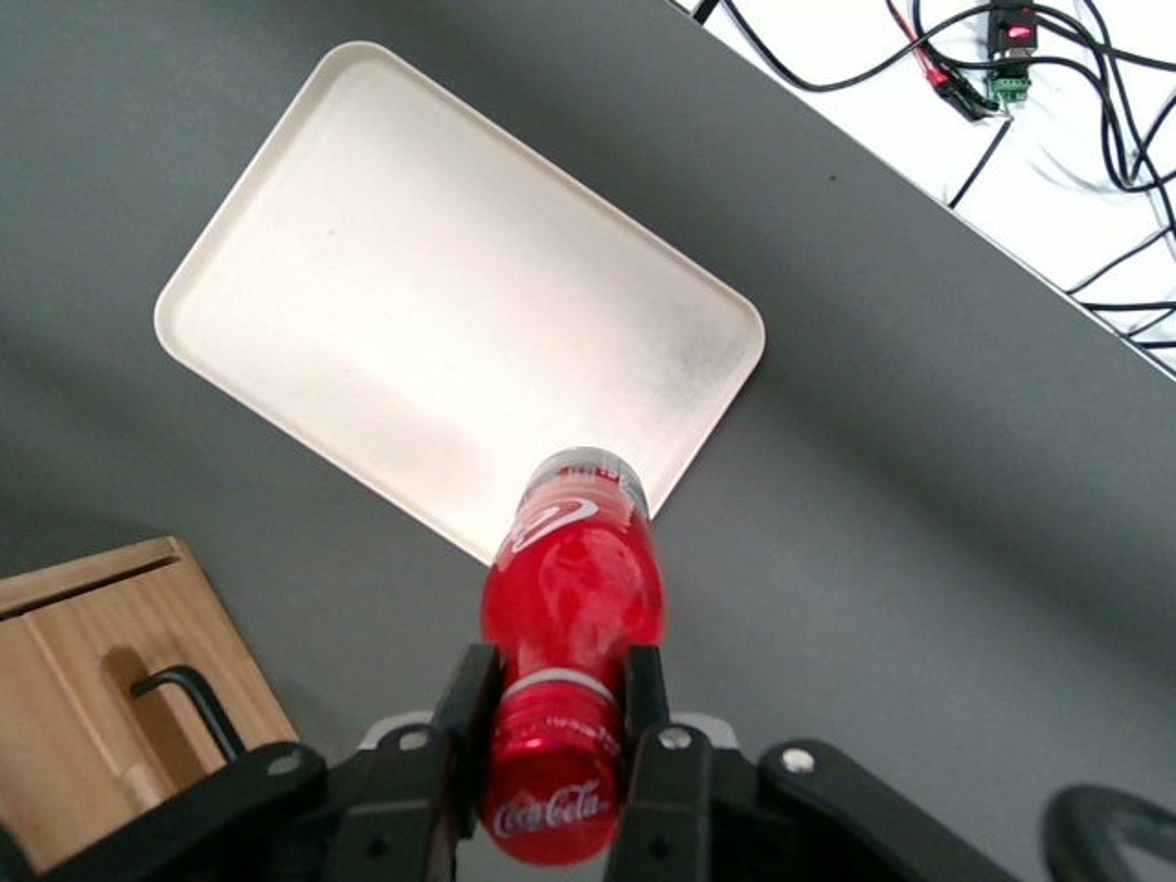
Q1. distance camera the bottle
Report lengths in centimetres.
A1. 16.1

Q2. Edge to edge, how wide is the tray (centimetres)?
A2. 27.0

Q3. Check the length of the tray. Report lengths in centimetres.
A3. 38.7

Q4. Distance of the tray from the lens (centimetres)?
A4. 51.8

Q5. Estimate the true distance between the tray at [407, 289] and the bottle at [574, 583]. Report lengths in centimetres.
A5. 40.7

